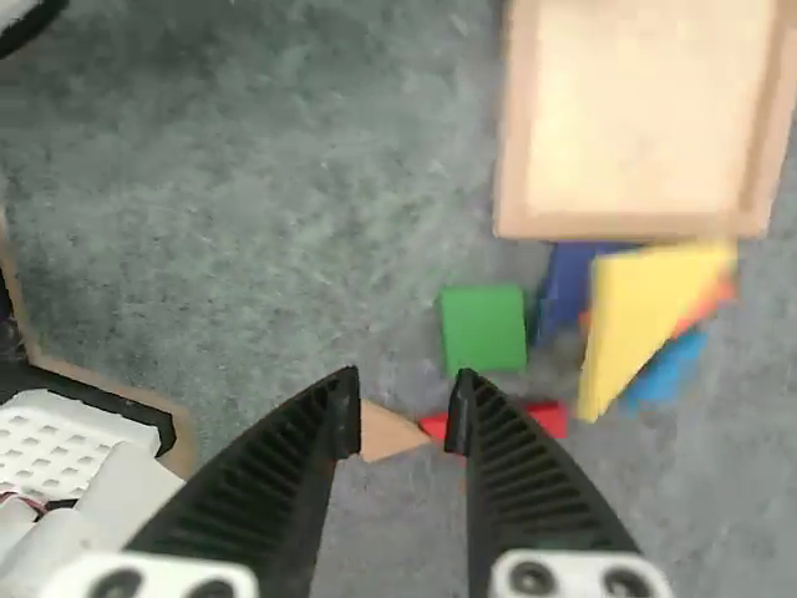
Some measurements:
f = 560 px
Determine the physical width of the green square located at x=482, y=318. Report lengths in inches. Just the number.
1.4
